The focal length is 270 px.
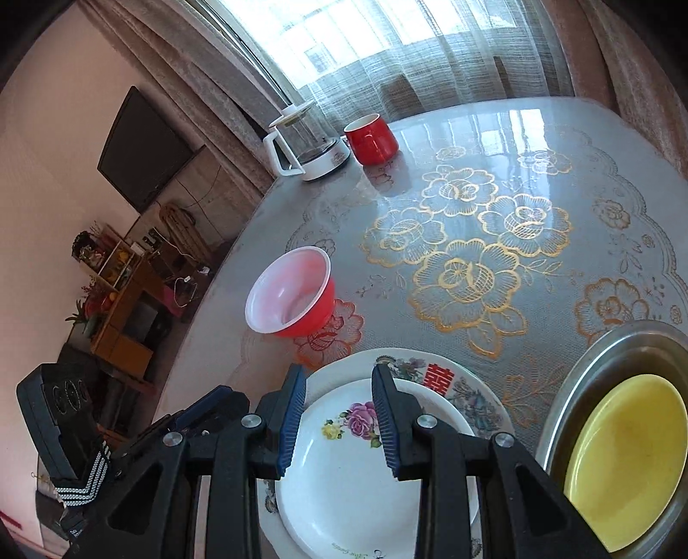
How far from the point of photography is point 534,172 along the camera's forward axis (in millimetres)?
260

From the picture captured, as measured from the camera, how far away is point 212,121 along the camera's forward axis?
33.04 inches

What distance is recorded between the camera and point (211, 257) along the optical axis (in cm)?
174.5

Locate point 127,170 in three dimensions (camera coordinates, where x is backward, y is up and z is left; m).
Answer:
(-1.205, 0.889, 1.431)

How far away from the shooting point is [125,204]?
1.667 m

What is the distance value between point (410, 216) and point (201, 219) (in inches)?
65.89

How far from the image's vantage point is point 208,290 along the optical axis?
20.55 inches

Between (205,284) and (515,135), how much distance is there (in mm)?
1809

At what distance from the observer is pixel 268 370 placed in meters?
0.302

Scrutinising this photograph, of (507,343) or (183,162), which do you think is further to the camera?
(183,162)

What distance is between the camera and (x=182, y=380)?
38.9 cm

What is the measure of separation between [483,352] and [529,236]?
0.143 meters

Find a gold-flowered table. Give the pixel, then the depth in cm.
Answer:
(494, 224), 25.5 cm

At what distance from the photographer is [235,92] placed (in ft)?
2.276

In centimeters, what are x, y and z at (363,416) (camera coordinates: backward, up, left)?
(-19.5, -9.2, -2.0)

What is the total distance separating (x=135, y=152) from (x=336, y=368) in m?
1.810

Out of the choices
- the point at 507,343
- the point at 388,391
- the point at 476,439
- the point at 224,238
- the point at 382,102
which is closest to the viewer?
the point at 476,439

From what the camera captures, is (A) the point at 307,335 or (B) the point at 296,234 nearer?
(A) the point at 307,335
